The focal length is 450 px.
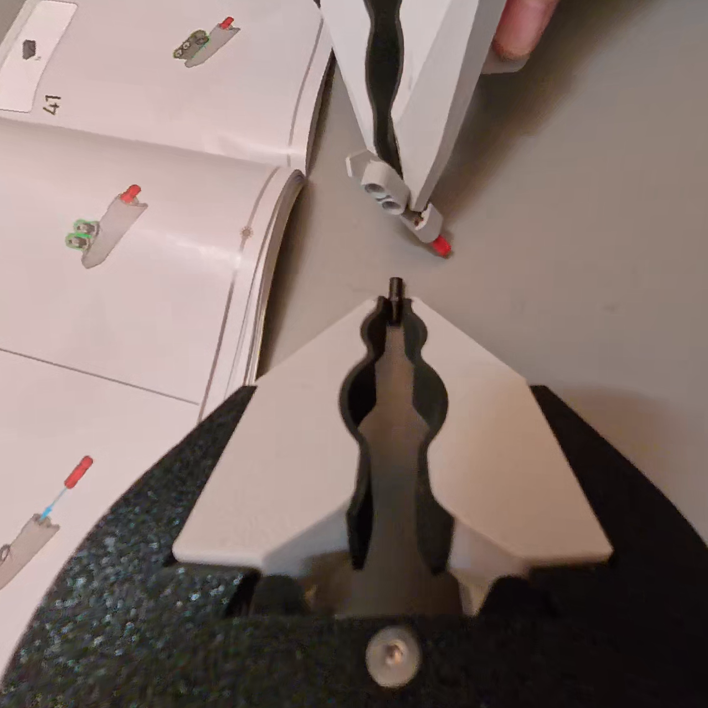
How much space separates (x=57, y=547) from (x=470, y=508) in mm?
136

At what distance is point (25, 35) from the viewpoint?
18.9 cm

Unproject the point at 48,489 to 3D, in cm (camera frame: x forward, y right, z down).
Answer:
(15.0, -9.3, 4.2)

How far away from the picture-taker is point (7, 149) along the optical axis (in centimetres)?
15.1

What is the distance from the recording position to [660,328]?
0.141m

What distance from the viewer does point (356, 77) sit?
13.0cm

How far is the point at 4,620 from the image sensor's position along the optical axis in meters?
0.144

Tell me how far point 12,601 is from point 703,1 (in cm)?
32.5

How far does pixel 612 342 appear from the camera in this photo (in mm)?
141

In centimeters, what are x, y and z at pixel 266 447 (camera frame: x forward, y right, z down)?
(8.4, -1.5, 1.7)

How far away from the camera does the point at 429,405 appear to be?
4.12 inches

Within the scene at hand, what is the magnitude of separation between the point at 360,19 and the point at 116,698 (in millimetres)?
153

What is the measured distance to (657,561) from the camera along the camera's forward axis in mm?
60

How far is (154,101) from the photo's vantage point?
0.177 m

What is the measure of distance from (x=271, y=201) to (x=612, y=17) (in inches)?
6.21

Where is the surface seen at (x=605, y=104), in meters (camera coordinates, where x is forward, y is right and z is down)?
(0.160, 0.097, -0.095)
